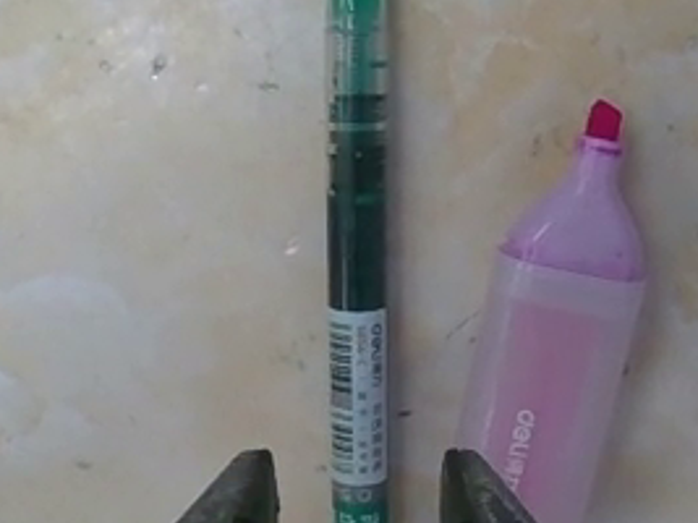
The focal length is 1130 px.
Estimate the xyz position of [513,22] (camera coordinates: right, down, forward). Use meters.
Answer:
(0.026, -0.037, 0.177)

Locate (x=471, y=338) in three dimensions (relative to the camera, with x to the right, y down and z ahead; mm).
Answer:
(21, 13, 188)

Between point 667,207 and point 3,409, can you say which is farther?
point 3,409

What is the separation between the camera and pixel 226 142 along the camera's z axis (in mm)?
188

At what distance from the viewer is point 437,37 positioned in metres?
0.179

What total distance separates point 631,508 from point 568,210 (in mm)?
56

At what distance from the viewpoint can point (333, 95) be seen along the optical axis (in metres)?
0.178

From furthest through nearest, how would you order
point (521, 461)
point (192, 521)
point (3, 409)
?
point (3, 409) > point (521, 461) > point (192, 521)

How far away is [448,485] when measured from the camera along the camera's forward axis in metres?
0.136

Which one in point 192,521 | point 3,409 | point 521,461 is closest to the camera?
point 192,521

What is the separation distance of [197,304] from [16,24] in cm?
5.4

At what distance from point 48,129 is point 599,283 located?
0.094 meters

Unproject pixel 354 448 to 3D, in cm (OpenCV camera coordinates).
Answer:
(0.1, 3.1, 18.6)

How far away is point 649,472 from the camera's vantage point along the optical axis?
189 millimetres

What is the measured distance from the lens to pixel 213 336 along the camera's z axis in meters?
0.195

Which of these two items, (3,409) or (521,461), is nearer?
(521,461)

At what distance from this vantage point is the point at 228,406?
7.76 inches

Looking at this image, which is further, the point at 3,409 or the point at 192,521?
the point at 3,409

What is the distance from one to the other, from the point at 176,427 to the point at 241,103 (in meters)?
0.058

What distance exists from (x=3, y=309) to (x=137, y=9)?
0.188 ft

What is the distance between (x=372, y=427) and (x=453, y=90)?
0.056m

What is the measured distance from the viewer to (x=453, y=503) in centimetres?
13.0

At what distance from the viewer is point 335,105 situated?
0.177 m
